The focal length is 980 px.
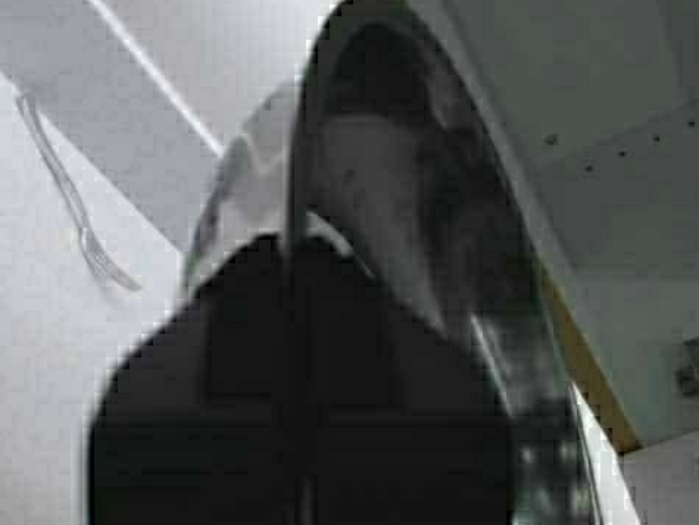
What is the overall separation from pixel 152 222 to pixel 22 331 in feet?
0.772

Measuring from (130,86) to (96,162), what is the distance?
0.067m

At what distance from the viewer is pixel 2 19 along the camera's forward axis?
727 millimetres

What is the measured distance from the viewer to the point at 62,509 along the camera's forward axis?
0.582 meters

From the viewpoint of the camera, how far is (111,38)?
29.75 inches

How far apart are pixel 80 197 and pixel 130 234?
0.065 metres

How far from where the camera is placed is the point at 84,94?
0.780 m

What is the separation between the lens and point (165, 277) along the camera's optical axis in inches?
32.43

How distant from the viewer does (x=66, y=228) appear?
0.714 metres

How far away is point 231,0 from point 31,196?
21.9 centimetres

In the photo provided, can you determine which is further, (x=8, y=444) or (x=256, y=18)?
(x=256, y=18)

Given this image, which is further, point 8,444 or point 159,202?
point 159,202

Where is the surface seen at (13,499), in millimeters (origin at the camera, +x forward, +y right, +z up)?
(547, -190, -134)

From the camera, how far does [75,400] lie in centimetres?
63.9

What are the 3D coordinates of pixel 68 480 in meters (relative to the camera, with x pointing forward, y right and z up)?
(0.597, -0.174, -0.135)

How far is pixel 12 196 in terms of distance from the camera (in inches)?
26.19
